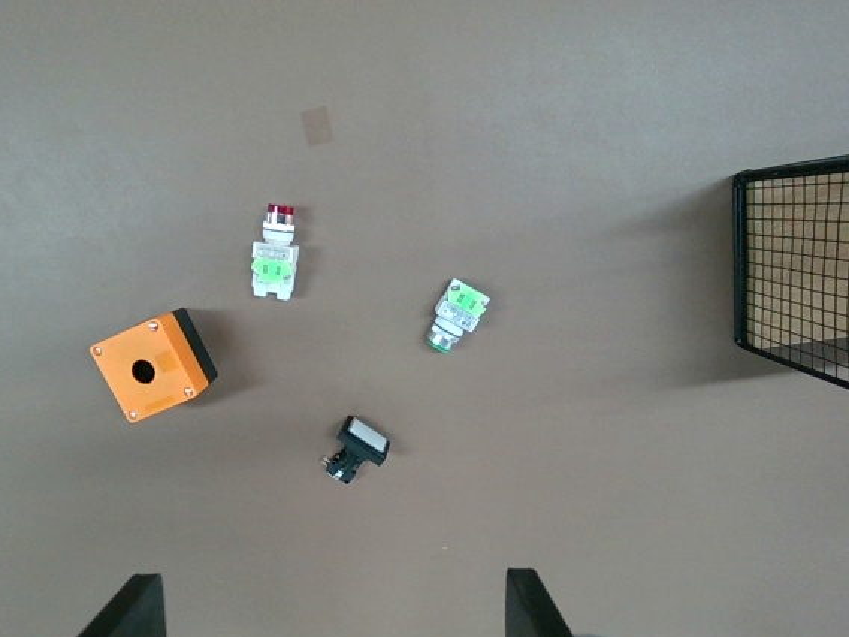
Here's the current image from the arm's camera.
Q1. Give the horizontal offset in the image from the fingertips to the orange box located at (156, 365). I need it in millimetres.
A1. left: 182

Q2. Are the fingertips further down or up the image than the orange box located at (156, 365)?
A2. down

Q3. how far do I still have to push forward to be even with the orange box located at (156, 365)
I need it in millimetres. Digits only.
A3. 344

